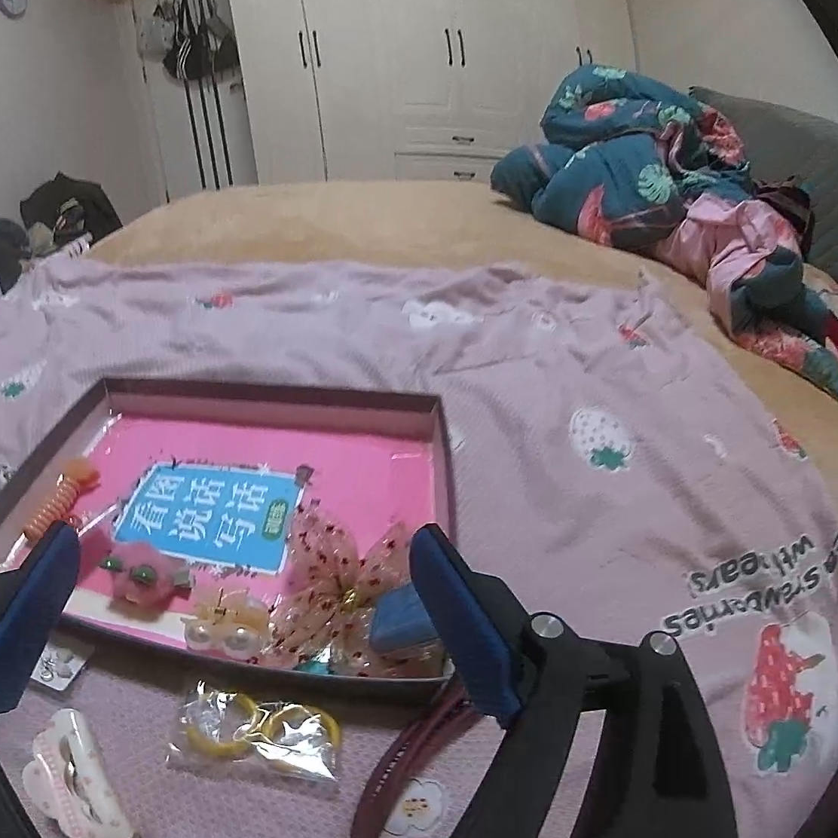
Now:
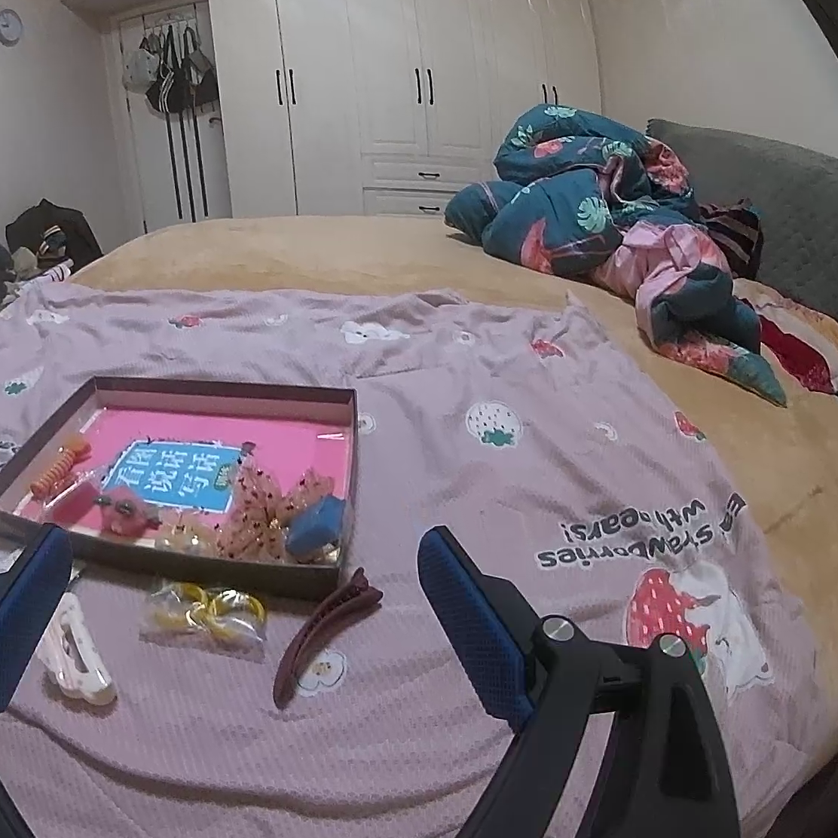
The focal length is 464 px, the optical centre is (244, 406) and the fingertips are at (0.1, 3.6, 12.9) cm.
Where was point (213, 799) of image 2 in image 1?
out of view
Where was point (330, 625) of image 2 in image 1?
[426, 748]
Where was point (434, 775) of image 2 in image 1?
out of view
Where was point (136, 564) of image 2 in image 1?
[163, 656]
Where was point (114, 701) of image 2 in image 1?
out of view
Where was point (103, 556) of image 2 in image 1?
[117, 642]
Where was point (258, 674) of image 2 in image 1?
[330, 817]
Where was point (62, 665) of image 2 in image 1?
[67, 810]
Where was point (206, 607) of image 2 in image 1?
[260, 729]
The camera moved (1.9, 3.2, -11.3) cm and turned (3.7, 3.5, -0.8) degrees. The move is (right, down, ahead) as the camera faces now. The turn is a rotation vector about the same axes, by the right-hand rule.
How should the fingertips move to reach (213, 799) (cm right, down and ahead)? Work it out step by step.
In image 1: out of view, so can't triangulate
Depth ≈ 17.6 cm
Right of the camera ≈ -1.6 cm
Down from the camera ≈ 20.5 cm
From the fingertips = (right, down, depth) − fingertips = (-1.6, 20.5, 17.6) − (0.1, 3.6, 12.9) = (-1.7, 16.9, 4.7) cm
Would closing now pinch that exact spot? no
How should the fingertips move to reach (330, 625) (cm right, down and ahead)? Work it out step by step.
In image 1: (426, 748)
Lens distortion: too large to triangulate
Depth ≈ 27.3 cm
Right of the camera ≈ 5.6 cm
Down from the camera ≈ 14.2 cm
From the fingertips = (right, down, depth) − fingertips = (5.6, 14.2, 27.3) − (0.1, 3.6, 12.9) = (5.5, 10.6, 14.4) cm
Would closing now pinch that exact spot? no
